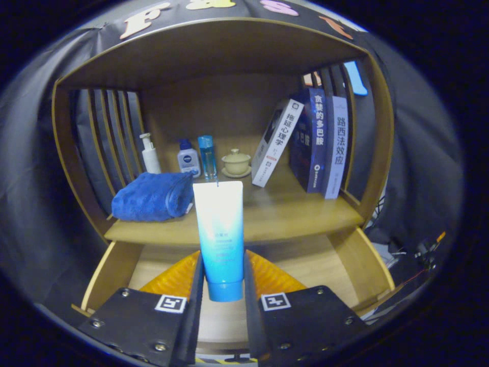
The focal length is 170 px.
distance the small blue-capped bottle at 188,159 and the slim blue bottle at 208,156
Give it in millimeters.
They're about 65mm apart.

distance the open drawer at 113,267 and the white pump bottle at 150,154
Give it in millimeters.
They're about 358mm apart.

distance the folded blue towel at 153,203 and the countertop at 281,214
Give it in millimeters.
They're about 248mm apart.

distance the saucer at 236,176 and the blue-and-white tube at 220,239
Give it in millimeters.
They're about 342mm apart.

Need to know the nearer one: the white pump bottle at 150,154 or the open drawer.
That's the open drawer.

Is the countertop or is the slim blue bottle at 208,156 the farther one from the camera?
That would be the slim blue bottle.

